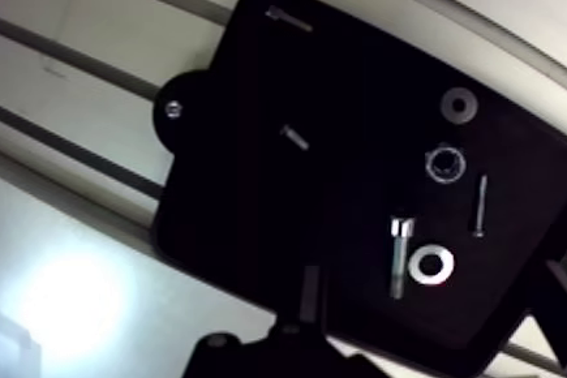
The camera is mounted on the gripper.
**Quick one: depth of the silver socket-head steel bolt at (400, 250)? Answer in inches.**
10 inches

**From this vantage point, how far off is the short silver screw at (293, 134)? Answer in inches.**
9 inches

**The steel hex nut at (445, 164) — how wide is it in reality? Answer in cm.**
2 centimeters

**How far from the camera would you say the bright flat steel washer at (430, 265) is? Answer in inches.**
10 inches

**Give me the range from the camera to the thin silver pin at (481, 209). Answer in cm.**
24 centimeters

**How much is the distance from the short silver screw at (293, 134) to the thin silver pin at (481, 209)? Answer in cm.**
10 centimeters

